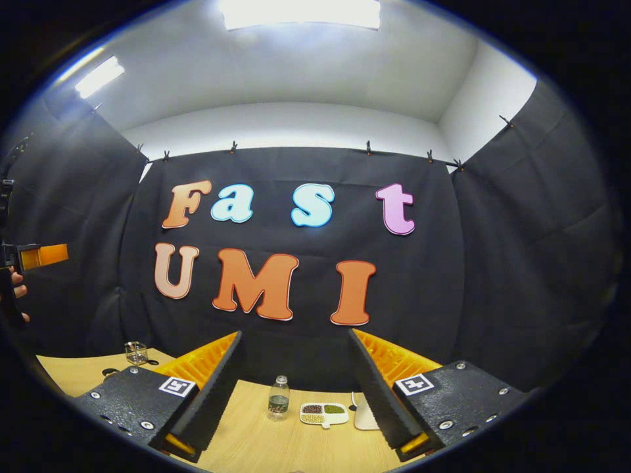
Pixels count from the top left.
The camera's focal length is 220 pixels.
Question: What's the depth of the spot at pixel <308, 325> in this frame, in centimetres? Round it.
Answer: 63

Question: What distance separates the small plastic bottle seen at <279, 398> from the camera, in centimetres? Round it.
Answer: 38

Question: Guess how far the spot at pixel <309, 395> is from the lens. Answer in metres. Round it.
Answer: 0.54

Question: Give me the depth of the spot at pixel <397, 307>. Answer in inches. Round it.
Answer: 24

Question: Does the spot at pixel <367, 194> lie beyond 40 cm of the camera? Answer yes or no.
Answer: yes

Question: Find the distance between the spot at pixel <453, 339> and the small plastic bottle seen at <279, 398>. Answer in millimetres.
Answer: 647

